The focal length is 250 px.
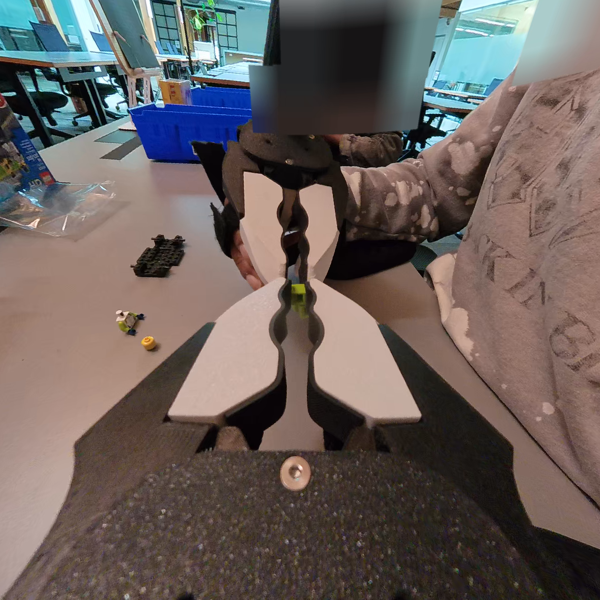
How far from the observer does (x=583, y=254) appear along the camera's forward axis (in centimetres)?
16.6

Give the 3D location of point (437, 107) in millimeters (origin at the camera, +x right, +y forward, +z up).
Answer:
(1320, 2420, 1849)

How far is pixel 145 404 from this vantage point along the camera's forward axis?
0.07 m

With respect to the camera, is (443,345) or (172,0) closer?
(443,345)

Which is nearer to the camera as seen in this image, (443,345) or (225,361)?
(225,361)

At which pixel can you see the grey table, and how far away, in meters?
(81, 373), 0.207 meters

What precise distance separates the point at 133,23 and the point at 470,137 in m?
1.17

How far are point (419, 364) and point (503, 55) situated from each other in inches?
240.25

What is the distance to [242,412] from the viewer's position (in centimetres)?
6.4

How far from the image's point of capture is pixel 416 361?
0.08 metres

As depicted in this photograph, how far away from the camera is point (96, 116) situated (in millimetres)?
3103

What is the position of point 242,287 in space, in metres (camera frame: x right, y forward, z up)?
(-0.069, 0.302, 0.015)

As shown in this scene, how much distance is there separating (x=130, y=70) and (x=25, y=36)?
539.5 centimetres

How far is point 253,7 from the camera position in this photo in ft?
15.47

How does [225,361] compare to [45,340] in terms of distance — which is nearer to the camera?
[225,361]

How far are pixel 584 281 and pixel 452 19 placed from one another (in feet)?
23.64

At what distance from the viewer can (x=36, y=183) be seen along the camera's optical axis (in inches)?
16.06

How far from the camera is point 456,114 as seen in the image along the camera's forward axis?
2716 mm
